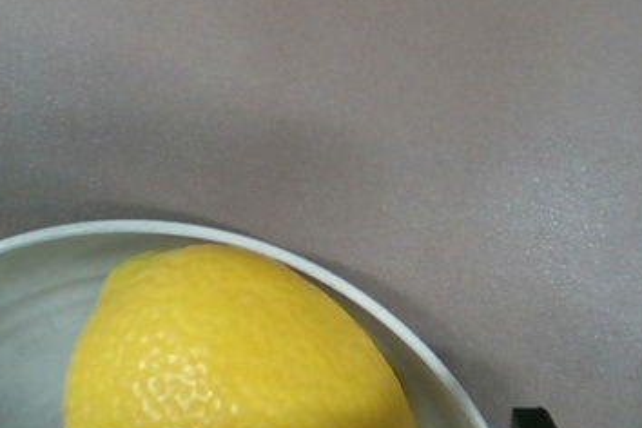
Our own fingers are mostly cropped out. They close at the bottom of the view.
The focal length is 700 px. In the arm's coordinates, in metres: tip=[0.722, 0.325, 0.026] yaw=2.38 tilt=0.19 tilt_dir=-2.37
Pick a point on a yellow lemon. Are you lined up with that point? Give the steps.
Yellow lemon: at (243, 416)
Where the gripper would land: (306, 419)
Error right in the picture: about -0.010 m
Error up in the picture: about 0.009 m
Picture right, in the arm's axes = (cos(yaw), sin(yaw)) = (cos(2.38), sin(2.38)) = (-0.724, 0.690)
Picture up, in the arm's axes = (-sin(yaw), cos(yaw)) = (-0.690, -0.724)
Move = error right * picture right + error up * picture up = -0.010 * (-0.724, 0.690) + 0.009 * (-0.690, -0.724) = (0.001, -0.013) m
Goal = tip + move = (0.722, 0.325) + (0.001, -0.013) = (0.723, 0.312) m
Length of the move = sqrt(0.001^2 + (-0.013)^2) = 0.013 m
Lined up (within 0.02 m)? 0.013 < 0.02, so yes
